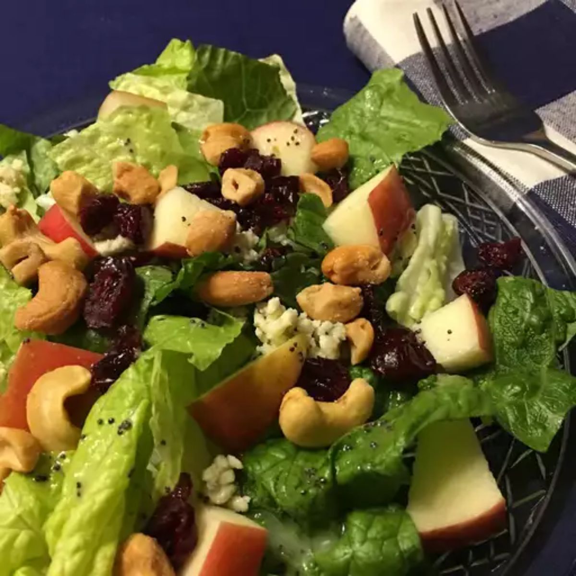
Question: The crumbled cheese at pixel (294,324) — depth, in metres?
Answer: 0.353 metres

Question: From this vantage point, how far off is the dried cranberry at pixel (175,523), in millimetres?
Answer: 322 millimetres

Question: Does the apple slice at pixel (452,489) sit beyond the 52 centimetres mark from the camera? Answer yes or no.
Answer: No

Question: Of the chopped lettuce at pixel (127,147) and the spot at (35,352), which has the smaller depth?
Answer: The spot at (35,352)

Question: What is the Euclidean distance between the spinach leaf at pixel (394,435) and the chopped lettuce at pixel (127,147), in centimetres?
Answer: 14.1 centimetres

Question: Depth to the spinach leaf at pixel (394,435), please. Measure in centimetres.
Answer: 32.6 centimetres

